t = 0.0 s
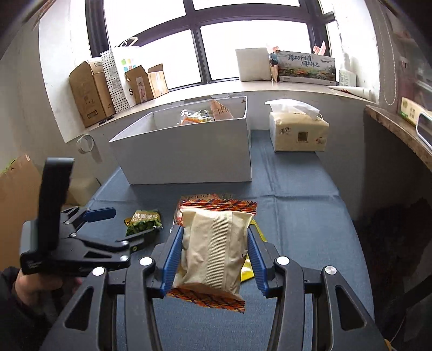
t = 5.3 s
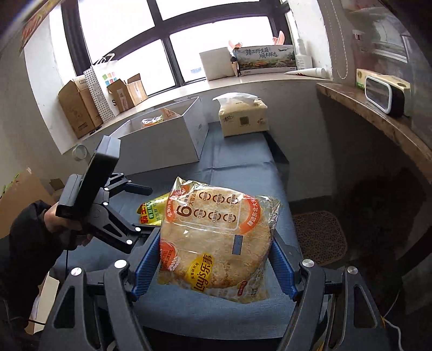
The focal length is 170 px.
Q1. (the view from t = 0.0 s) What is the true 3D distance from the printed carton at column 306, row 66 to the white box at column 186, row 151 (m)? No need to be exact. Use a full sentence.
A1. The distance from the printed carton at column 306, row 66 to the white box at column 186, row 151 is 0.71 m.

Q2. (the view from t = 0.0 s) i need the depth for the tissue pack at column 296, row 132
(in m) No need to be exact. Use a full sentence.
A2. The distance from the camera to the tissue pack at column 296, row 132 is 0.32 m.

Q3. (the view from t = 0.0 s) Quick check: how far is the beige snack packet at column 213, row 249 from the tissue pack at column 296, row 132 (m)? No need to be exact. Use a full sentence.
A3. Between the beige snack packet at column 213, row 249 and the tissue pack at column 296, row 132, the distance is 0.33 m.

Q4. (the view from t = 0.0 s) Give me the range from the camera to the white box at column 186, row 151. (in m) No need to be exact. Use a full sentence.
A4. The distance from the camera to the white box at column 186, row 151 is 0.28 m.

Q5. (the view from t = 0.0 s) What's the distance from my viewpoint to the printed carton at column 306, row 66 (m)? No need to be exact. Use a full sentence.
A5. From the lens, the printed carton at column 306, row 66 is about 0.51 m away.

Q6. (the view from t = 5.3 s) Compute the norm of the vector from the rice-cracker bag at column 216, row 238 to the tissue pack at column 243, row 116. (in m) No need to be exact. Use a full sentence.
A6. The tissue pack at column 243, row 116 lies at a distance from the rice-cracker bag at column 216, row 238 of about 0.39 m.

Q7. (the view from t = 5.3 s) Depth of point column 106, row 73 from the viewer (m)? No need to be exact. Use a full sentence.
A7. The estimated depth of point column 106, row 73 from the camera is 0.71 m.

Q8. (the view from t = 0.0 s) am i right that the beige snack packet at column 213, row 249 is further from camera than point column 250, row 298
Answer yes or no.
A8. No.

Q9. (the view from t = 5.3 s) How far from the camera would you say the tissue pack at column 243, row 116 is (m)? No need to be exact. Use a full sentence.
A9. By my estimate, the tissue pack at column 243, row 116 is 0.41 m from the camera.

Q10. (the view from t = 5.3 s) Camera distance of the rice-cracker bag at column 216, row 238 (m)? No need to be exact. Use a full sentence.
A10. By my estimate, the rice-cracker bag at column 216, row 238 is 0.10 m from the camera.

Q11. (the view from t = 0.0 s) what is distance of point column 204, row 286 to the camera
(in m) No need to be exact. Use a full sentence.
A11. From the lens, point column 204, row 286 is about 0.09 m away.

